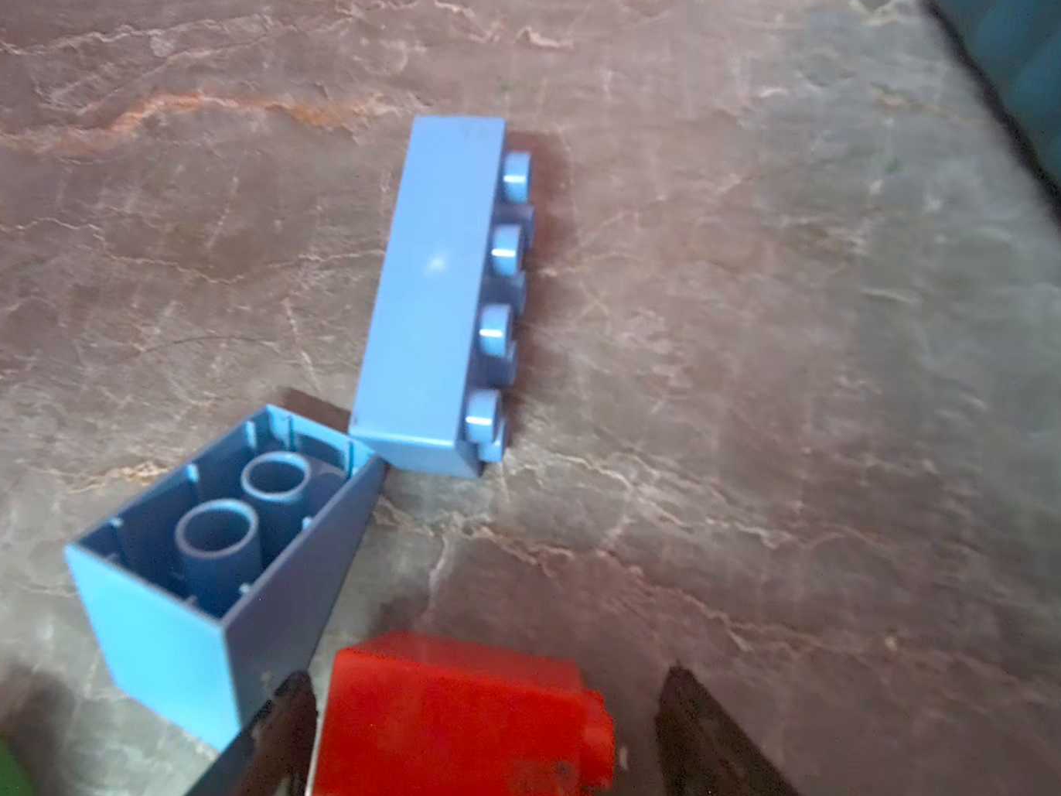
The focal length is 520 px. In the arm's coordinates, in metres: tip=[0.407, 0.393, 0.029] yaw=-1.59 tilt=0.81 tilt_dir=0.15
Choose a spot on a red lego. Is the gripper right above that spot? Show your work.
Red lego: pixel (462, 760)
Going straight down, the gripper lands at: (473, 705)
Gap right in the picture ≈ 0.001 m
Gap up in the picture ≈ -0.004 m
Picture right, in the arm's axes = (cos(yaw), sin(yaw)) = (cos(-1.59), sin(-1.59)) = (-0.019, -1.000)
Picture up, in the arm's axes = (-sin(yaw), cos(yaw)) = (1.000, -0.019)
Move = gap right × picture right + gap up × picture up = 0.001 × (-0.019, -1.000) + (-0.004) × (1.000, -0.019) = (-0.004, -0.001) m
Target = tip + move = (0.407, 0.393) + (-0.004, -0.001) = (0.403, 0.392) m
Distance to move = √((-0.004)² + (-0.001)²) = 0.004 m
Lined up (within 0.02 m)? 0.004 < 0.02, so yes
